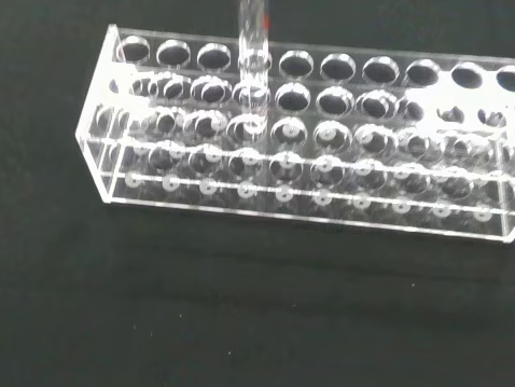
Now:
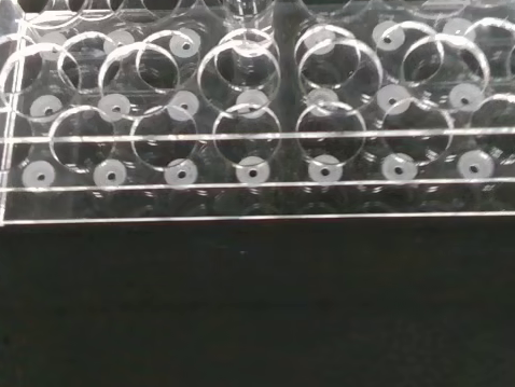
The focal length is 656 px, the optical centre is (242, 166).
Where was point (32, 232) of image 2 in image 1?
[125, 207]
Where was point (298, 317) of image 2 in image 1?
[261, 265]
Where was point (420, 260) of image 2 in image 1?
[329, 245]
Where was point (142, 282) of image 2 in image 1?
[180, 239]
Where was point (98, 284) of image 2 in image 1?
[157, 237]
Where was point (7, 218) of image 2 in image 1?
[113, 195]
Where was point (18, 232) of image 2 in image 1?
[117, 206]
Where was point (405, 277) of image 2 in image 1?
[319, 252]
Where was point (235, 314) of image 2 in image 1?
[227, 260]
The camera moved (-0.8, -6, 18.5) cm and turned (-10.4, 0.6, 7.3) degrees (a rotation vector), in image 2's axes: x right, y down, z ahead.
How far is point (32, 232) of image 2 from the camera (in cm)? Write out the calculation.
In image 1: (125, 207)
Lens distortion: small
Without the rotation = (125, 207) rotated by (10.4, -0.6, -7.3) degrees = (116, 103)
Parallax in y = 103 − 232 = -129 px
Pixels from centre = 103 − 166 = -63 px
Depth = (focal length × move down − pixels from centre × move ahead) / parallax = (656 × (-6) − (-63) × 18.5) / (-129) = (-3936 − (-1165.5)) / (-129) = -2770.5 / (-129) = 21.5 cm
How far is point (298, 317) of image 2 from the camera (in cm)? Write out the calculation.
In image 1: (261, 265)
Lens distortion: small
Without the rotation = (261, 265) rotated by (10.4, -0.6, -7.3) degrees = (259, 143)
Parallax in y = 143 − 317 = -174 px
Pixels from centre = 143 − 166 = -23 px
Depth = (focal length × move down − pixels from centre × move ahead) / parallax = (656 × (-6) − (-23) × 18.5) / (-174) = (-3936 − (-425.5)) / (-174) = -3510.5 / (-174) = 20.2 cm
